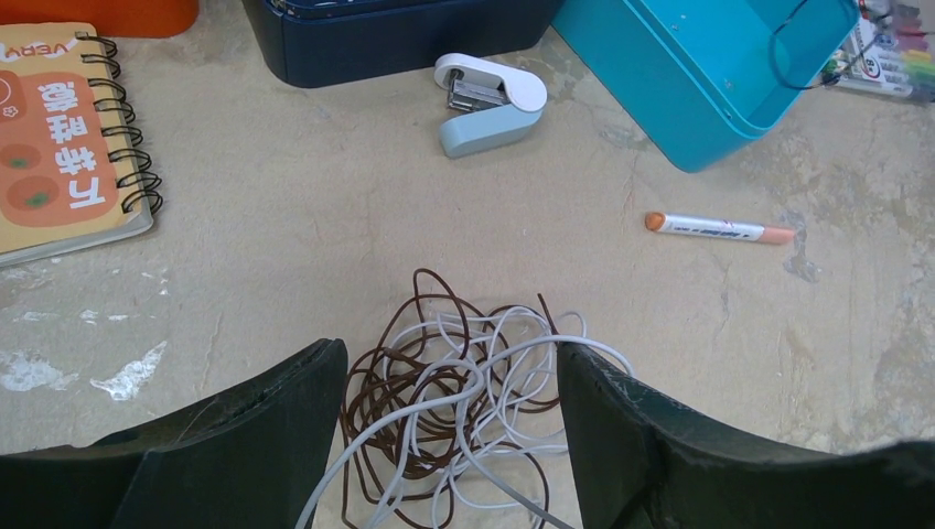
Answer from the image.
Prompt: For my lab report, what is the width of the stapler? A rough figure will do. Use a full sentence.
Response: Edge to edge, the stapler spans 6 centimetres.

Prompt: Distance of the orange tray at (147, 21) from the lens? A rough figure will do. Use a full sentence.
Response: The orange tray at (147, 21) lies at roughly 23 centimetres from the camera.

Prompt: Report the depth value at the stapler. A rough figure will do. Use a full sentence.
Response: From the viewpoint of this photo, the stapler is 28 centimetres away.

Prompt: Any idea how far the navy tray at (339, 41) is from the stapler at (497, 93)? A rough figure will do. Use a full sentence.
Response: The vector from the navy tray at (339, 41) to the stapler at (497, 93) has a length of 9 centimetres.

